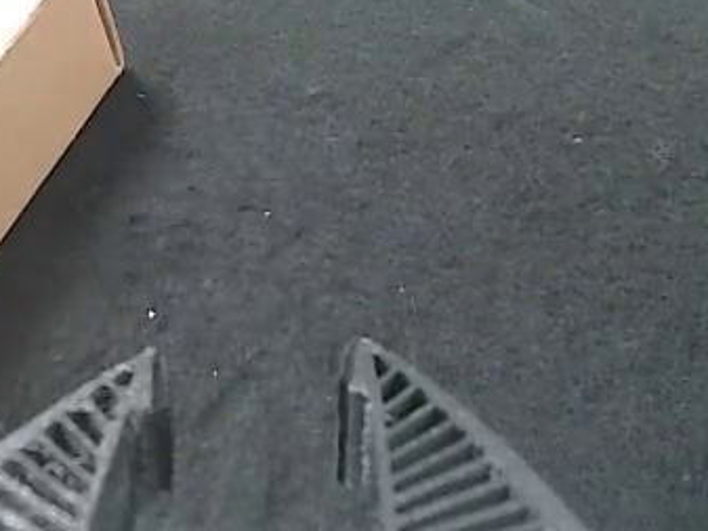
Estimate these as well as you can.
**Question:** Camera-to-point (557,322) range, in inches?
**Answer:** ~10.5 inches

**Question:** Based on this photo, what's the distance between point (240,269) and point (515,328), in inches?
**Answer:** ~3.2 inches

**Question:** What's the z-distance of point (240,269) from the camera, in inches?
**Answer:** ~11.3 inches

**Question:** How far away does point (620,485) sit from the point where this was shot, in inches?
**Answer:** ~9.4 inches

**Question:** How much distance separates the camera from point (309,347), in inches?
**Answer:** ~10.6 inches

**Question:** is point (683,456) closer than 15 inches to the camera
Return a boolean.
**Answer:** True

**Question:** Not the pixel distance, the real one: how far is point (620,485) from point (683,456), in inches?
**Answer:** ~0.7 inches

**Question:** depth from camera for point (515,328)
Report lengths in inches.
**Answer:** ~10.5 inches

